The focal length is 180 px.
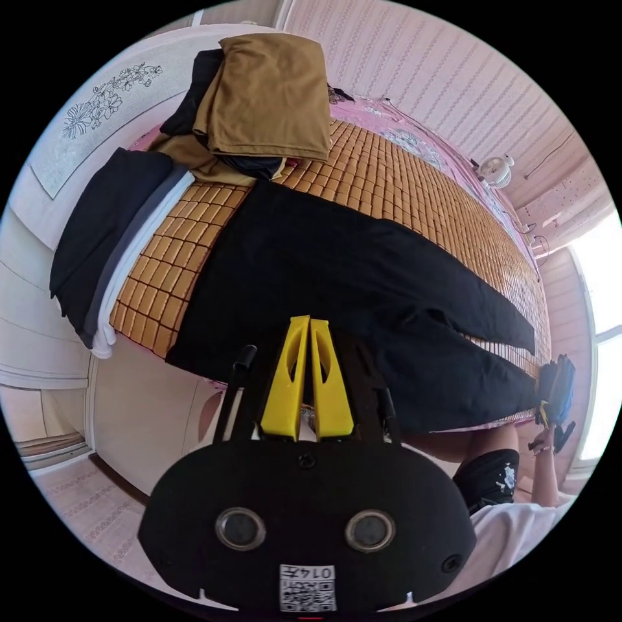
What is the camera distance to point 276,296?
0.738 ft

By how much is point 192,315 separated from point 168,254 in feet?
0.36

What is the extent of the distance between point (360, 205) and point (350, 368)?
0.33 metres

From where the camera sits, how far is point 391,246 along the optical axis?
0.925 feet

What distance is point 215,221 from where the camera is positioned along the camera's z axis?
0.23 meters

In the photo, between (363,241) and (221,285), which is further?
(363,241)

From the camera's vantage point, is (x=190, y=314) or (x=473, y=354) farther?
(x=473, y=354)

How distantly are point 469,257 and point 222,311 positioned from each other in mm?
562

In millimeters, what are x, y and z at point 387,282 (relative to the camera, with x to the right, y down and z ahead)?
(115, -53, 262)

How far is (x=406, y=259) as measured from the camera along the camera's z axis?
284 millimetres

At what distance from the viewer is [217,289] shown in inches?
8.34

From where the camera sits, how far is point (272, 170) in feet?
0.79

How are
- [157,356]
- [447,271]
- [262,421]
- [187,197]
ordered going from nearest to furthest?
[262,421] → [157,356] → [187,197] → [447,271]

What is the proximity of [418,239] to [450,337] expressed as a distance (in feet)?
0.64

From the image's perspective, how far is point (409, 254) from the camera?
288 millimetres

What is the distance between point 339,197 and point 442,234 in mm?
264

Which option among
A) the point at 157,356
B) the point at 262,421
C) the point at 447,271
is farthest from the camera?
the point at 447,271

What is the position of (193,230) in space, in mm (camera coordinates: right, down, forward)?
(-181, -131, 225)

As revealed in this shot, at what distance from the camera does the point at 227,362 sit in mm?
201

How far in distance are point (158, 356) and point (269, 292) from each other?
0.577ft

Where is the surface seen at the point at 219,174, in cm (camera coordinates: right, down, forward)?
(-15.7, -24.1, 22.8)

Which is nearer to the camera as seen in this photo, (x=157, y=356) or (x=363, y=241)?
(x=157, y=356)

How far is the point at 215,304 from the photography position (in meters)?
0.21
